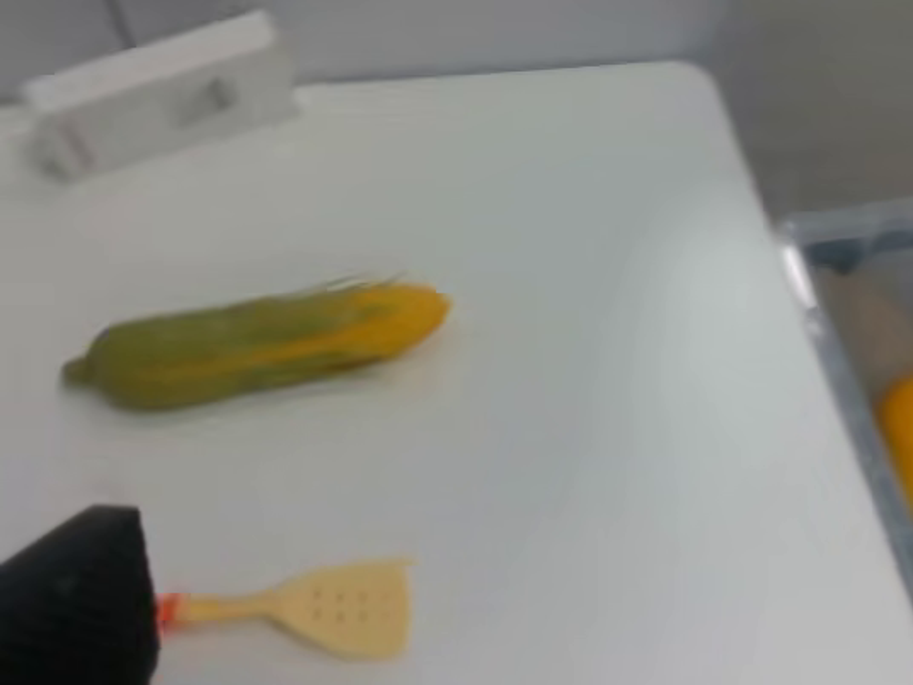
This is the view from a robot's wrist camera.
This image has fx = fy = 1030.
pre-approach TCP alignment for the spatula	left: 4.1 in; down: 9.7 in
the spatula ahead of fingertips along the tool axis	12.3 in
